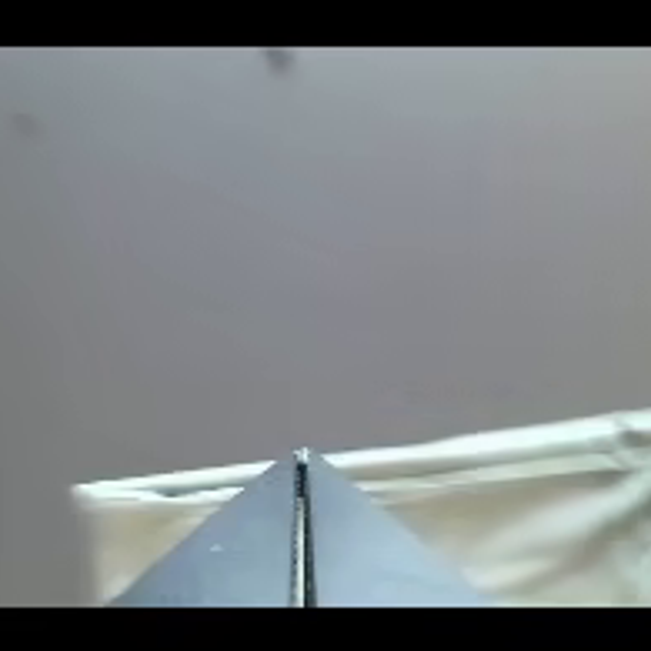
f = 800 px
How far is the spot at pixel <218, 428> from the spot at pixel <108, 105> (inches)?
The vector from the spot at pixel <218, 428> to the spot at pixel <108, 105> has a length of 7.5 inches.
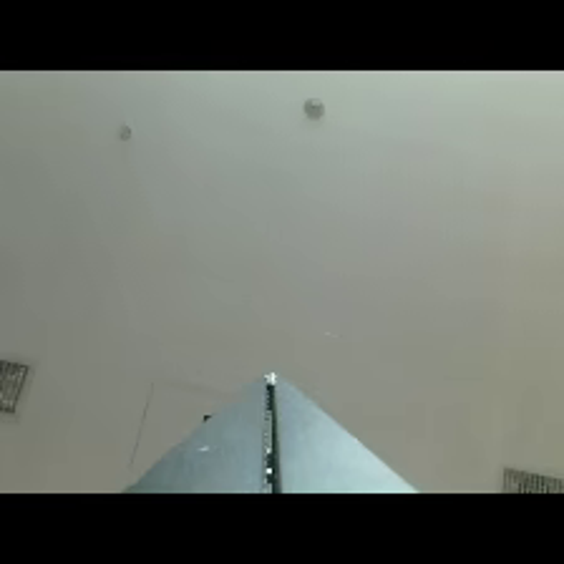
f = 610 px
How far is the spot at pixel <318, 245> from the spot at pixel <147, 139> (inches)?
The vector from the spot at pixel <318, 245> to the spot at pixel <147, 139> has a length of 6.4 inches.
